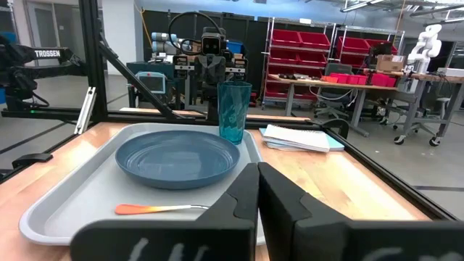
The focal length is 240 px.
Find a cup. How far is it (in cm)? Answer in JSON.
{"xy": [234, 90], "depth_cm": 55.9}
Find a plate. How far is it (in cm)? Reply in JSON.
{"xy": [175, 159], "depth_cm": 50.3}
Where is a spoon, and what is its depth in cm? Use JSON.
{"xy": [125, 209], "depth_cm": 34.9}
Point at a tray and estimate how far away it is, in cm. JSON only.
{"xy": [81, 201], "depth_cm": 36.1}
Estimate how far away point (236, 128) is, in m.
0.60
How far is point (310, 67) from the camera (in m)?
3.64
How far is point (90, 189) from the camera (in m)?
0.39
